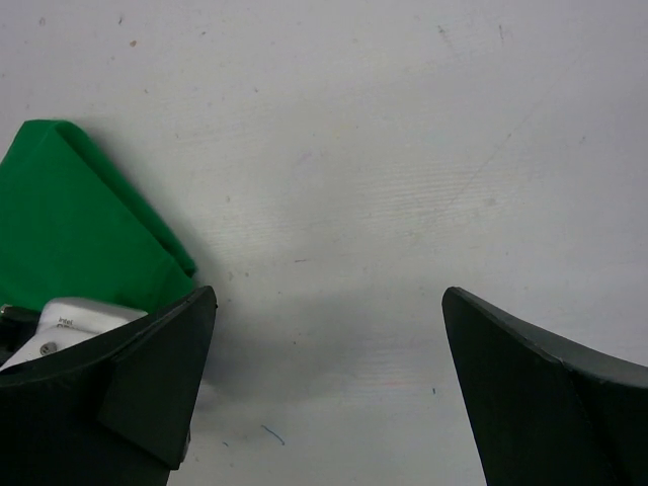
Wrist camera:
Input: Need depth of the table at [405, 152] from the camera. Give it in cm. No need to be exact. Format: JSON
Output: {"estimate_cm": 30}
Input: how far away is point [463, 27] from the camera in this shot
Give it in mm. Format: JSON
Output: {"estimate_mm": 294}
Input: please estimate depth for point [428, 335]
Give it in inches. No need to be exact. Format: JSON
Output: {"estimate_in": 12}
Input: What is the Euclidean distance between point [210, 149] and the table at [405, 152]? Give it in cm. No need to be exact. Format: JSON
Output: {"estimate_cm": 16}
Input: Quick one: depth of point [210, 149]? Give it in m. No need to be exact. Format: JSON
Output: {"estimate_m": 0.34}
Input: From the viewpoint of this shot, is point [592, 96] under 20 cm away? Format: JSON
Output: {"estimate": false}
